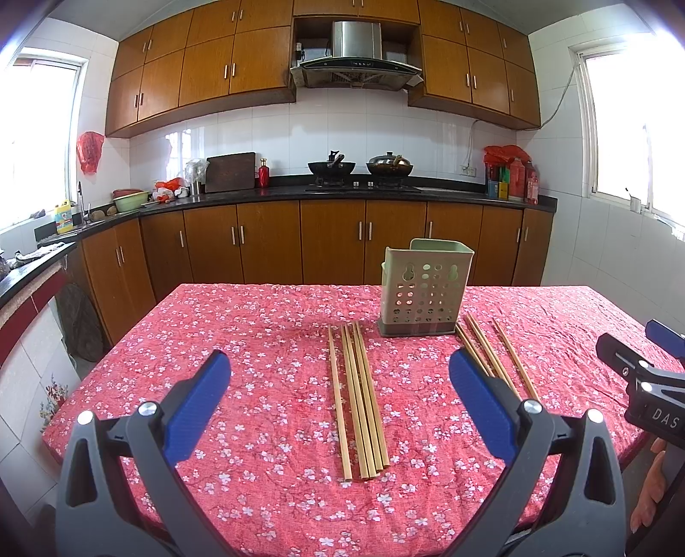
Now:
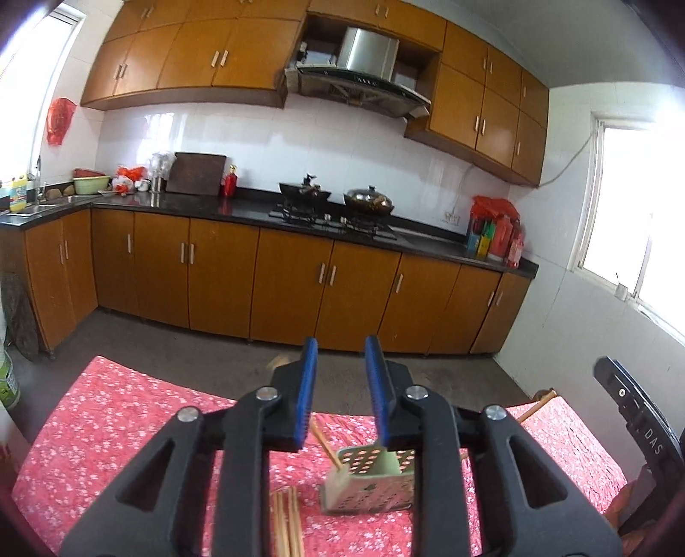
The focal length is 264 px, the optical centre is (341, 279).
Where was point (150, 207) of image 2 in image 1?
[197, 203]
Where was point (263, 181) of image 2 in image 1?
[293, 168]
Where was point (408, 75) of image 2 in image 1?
[397, 51]
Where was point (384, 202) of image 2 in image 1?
[402, 162]
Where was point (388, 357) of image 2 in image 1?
hidden
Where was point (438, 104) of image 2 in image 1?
[429, 70]
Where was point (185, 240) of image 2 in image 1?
[234, 224]
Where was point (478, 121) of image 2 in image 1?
[469, 77]
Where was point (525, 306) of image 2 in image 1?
[554, 240]
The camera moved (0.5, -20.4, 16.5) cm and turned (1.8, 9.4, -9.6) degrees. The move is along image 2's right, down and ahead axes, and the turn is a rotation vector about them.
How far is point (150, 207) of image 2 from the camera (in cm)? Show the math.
Same point in image 1: (197, 203)
Lens distortion: too large to triangulate
Depth ~ 110.6 cm
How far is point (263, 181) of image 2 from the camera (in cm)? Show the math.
Same point in image 1: (293, 168)
Lens distortion: too large to triangulate
Depth ~ 168.5 cm
